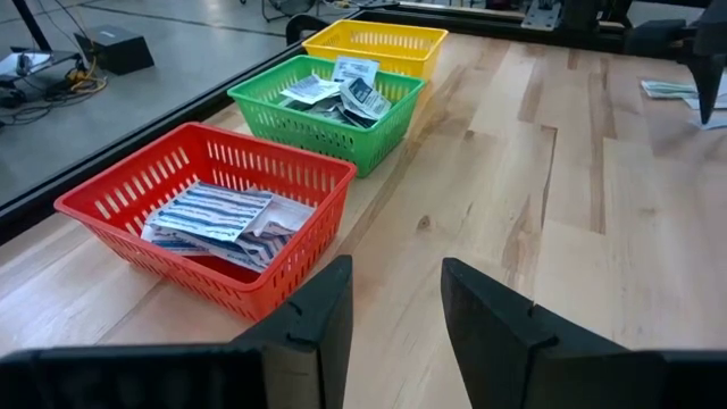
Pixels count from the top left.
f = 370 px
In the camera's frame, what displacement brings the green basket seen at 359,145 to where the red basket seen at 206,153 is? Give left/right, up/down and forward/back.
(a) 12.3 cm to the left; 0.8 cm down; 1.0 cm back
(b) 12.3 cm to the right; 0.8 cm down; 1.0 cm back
(a)
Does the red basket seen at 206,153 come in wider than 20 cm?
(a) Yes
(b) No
(b)
